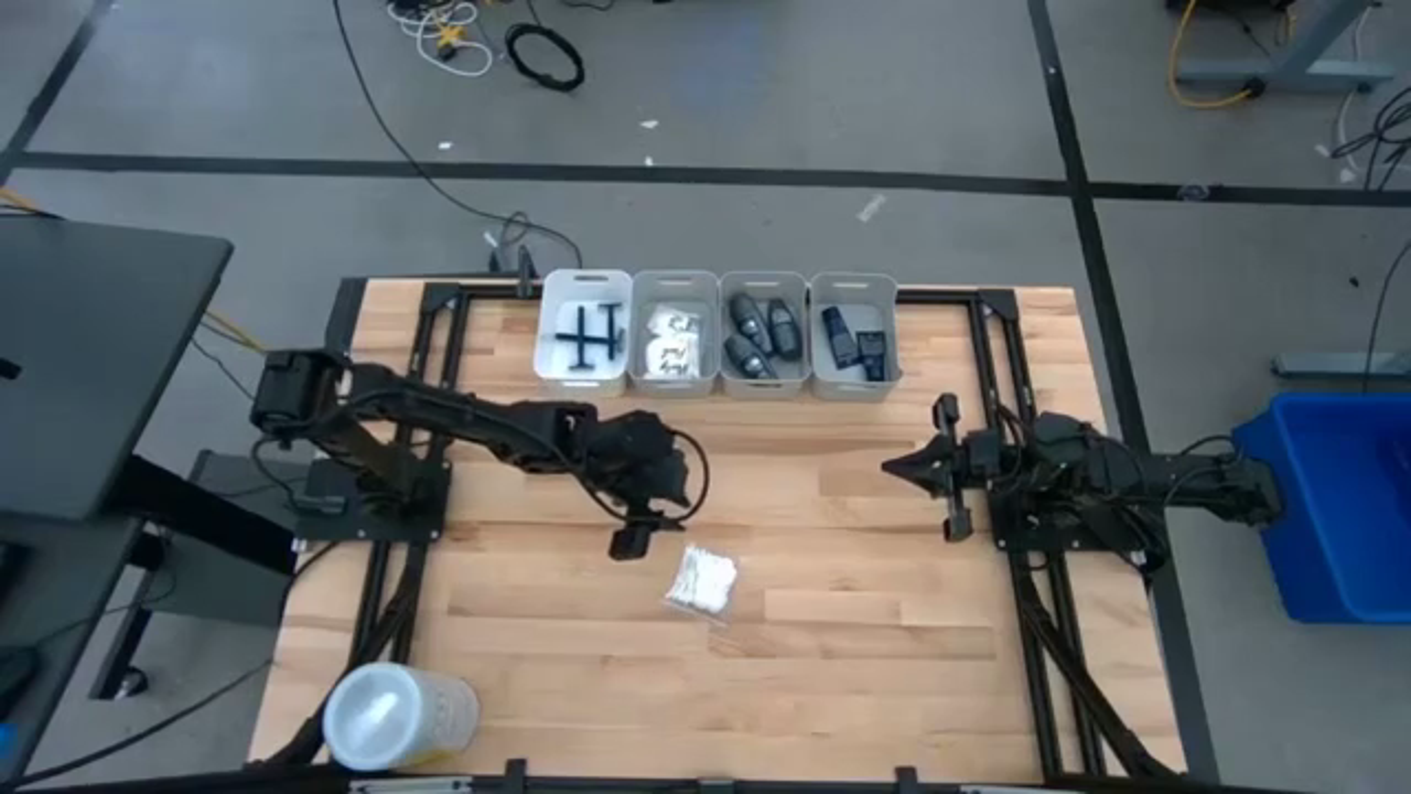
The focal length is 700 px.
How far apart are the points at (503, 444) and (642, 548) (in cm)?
21.1
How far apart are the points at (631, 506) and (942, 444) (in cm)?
39.4
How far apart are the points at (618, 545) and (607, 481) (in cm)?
8.0
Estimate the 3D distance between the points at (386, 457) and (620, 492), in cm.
30.4
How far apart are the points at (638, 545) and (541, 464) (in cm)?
15.9
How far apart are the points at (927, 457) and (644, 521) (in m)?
0.358
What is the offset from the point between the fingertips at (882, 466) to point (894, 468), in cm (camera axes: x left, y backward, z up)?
-1.1, 0.9, -0.2
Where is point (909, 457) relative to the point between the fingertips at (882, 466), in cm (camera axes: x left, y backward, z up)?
-3.1, 0.8, 1.2
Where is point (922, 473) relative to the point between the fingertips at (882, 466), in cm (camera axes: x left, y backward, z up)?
-4.4, 1.9, -0.6
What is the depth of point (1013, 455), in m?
0.856
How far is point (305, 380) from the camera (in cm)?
68.7
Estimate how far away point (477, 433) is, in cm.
73.4
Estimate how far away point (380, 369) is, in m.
0.686
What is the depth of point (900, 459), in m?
0.879
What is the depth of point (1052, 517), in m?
0.911
